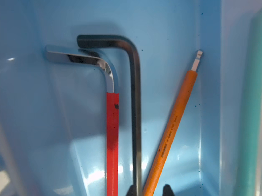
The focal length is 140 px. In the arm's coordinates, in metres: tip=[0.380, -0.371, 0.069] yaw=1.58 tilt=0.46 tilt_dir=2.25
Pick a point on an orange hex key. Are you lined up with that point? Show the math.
Orange hex key: at (172, 122)
Spot straight below the gripper: (128, 158)
Offset right in the image ≈ 0.047 m
Offset up in the image ≈ 0.034 m
Image right, in the arm's axes = (cos(yaw), sin(yaw)) = (cos(1.58), sin(1.58)) = (-0.009, 1.000)
Image up, in the arm's axes = (-sin(yaw), cos(yaw)) = (-1.000, -0.009)
Move = offset right * image right + offset up * image up = 0.047 * (-0.009, 1.000) + 0.034 * (-1.000, -0.009) = (-0.034, 0.047) m
Goal = tip + move = (0.380, -0.371) + (-0.034, 0.047) = (0.346, -0.324) m
Distance to move = sqrt((-0.034)^2 + 0.047^2) = 0.058 m
Lined up (within 0.02 m)? 0.058 >= 0.02, so no
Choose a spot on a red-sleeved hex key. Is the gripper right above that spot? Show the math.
Red-sleeved hex key: at (112, 143)
Spot straight below the gripper: (128, 158)
Offset right in the image ≈ -0.015 m
Offset up in the image ≈ 0.021 m
Image right, in the arm's axes = (cos(yaw), sin(yaw)) = (cos(1.58), sin(1.58)) = (-0.009, 1.000)
Image up, in the arm's axes = (-sin(yaw), cos(yaw)) = (-1.000, -0.009)
Move = offset right * image right + offset up * image up = -0.015 * (-0.009, 1.000) + 0.021 * (-1.000, -0.009) = (-0.021, -0.015) m
Goal = tip + move = (0.380, -0.371) + (-0.021, -0.015) = (0.359, -0.386) m
Distance to move = sqrt((-0.021)^2 + (-0.015)^2) = 0.026 m
Lined up (within 0.02 m)? 0.026 >= 0.02, so no
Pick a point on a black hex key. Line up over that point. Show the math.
Black hex key: at (135, 100)
Spot straight below the gripper: (128, 158)
Offset right in the image ≈ 0.008 m
Offset up in the image ≈ 0.057 m
Image right, in the arm's axes = (cos(yaw), sin(yaw)) = (cos(1.58), sin(1.58)) = (-0.009, 1.000)
Image up, in the arm's axes = (-sin(yaw), cos(yaw)) = (-1.000, -0.009)
Move = offset right * image right + offset up * image up = 0.008 * (-0.009, 1.000) + 0.057 * (-1.000, -0.009) = (-0.057, 0.007) m
Goal = tip + move = (0.380, -0.371) + (-0.057, 0.007) = (0.323, -0.364) m
Distance to move = sqrt((-0.057)^2 + 0.007^2) = 0.057 m
Lined up to begin with (within 0.02 m)? 0.057 >= 0.02, so no
